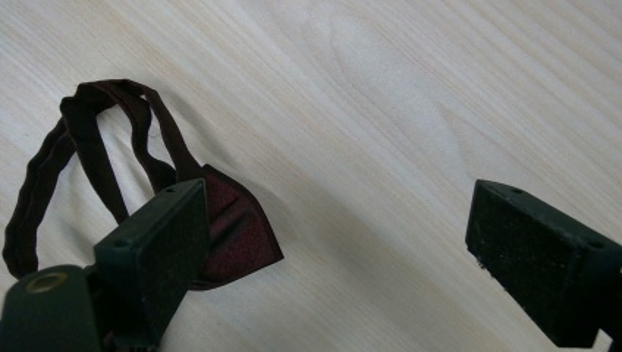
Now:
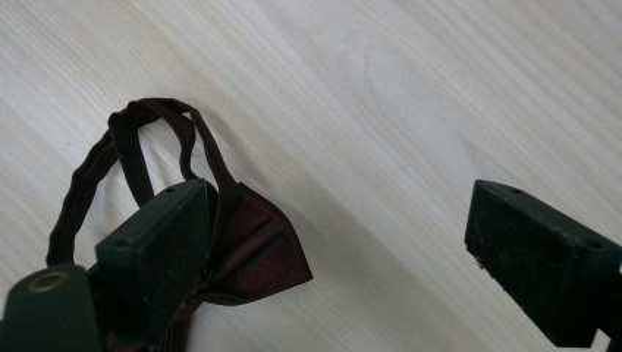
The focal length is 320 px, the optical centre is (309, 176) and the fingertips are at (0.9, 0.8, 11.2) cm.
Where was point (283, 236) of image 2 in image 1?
[251, 216]
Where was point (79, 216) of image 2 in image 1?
[39, 208]
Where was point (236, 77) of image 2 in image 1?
[196, 53]
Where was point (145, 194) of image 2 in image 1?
[107, 181]
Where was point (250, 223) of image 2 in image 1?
[216, 205]
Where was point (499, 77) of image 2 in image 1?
[475, 37]
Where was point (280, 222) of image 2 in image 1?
[248, 202]
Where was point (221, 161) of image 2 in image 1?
[181, 142]
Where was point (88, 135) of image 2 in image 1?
[46, 124]
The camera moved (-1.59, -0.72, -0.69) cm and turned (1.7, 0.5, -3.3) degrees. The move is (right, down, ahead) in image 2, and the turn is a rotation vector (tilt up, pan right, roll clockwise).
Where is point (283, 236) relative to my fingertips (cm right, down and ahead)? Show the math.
In image 1: (251, 216)
Lens distortion: small
With the camera's turn undone = (251, 216) rotated by (-1.7, -0.5, 3.3) degrees = (245, 222)
Shift in x = 245 - 283 = -38 px
Pixels from centre = 245 - 309 = -64 px
Depth = (focal length * move right - pixels from centre * move ahead) / shift = (320 * (-1.59) - (-64) * (-0.69)) / (-38) = (-508.8 - 44.16) / (-38) = -552.96 / (-38) = 14.6 cm
Right of the camera = (x - centre x) * depth / focal length = (283 - 309) * 14.6 / 320 = -1.2 cm
Down from the camera = (y - centre y) * depth / focal length = (236 - 176) * 14.6 / 320 = 2.7 cm
From the fingertips = (right, down, depth) - fingertips = (-1.2, 2.7, 14.6) - (0.9, 0.8, 11.2) = (-2.1, 1.9, 3.4) cm
Between the fingers? no
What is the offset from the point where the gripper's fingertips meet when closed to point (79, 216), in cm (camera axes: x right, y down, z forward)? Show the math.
In image 1: (39, 208)
Lens distortion: small
With the camera's turn undone = (39, 208) rotated by (-1.7, -0.5, 3.3) degrees = (32, 202)
Shift in x = 32 - 79 = -47 px
Pixels from centre = 32 - 309 = -277 px
Depth = (focal length * move right - pixels from centre * move ahead) / shift = (320 * (-1.59) - (-277) * (-0.69)) / (-47) = (-508.8 - 191.13) / (-47) = -699.93 / (-47) = 14.9 cm
Right of the camera = (x - centre x) * depth / focal length = (79 - 309) * 14.9 / 320 = -10.7 cm
Down from the camera = (y - centre y) * depth / focal length = (216 - 176) * 14.9 / 320 = 1.9 cm
From the fingertips = (right, down, depth) - fingertips = (-10.7, 1.9, 14.9) - (0.9, 0.8, 11.2) = (-11.6, 1.1, 3.7) cm
Between the fingers? no
